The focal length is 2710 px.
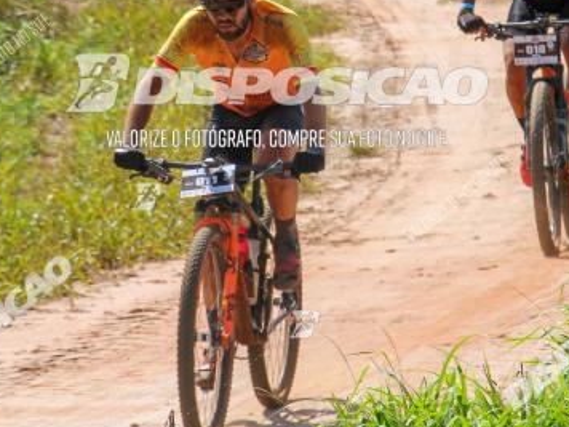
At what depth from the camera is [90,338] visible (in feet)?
57.8

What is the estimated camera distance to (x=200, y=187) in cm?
1276

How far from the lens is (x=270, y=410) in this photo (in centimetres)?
1456

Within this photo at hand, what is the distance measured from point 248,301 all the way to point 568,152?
5051mm

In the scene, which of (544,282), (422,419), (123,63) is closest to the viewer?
(422,419)

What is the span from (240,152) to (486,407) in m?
3.36

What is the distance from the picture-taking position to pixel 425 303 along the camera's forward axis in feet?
56.9

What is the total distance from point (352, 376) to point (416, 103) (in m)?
12.2

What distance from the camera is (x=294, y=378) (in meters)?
15.4

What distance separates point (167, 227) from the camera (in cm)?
2171

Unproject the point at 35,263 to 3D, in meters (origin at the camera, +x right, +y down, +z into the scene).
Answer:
(-1.84, 0.37, 20.13)

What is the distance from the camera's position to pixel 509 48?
1826 cm

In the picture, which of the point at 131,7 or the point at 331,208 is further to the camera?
the point at 131,7

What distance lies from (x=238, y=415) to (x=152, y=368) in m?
1.91

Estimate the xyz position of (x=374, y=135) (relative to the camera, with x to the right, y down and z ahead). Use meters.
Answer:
(0.87, -0.75, 25.99)

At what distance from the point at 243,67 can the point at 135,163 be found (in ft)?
4.66

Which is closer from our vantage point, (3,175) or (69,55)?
(3,175)

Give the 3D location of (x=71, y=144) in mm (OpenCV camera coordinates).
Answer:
(-2011, -648, 25533)

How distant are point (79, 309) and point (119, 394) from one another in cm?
330

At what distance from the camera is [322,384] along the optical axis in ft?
49.9

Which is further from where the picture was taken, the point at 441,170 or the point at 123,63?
the point at 123,63

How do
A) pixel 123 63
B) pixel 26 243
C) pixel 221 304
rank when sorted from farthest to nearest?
pixel 123 63, pixel 26 243, pixel 221 304

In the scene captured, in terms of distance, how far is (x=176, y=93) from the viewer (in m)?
26.5
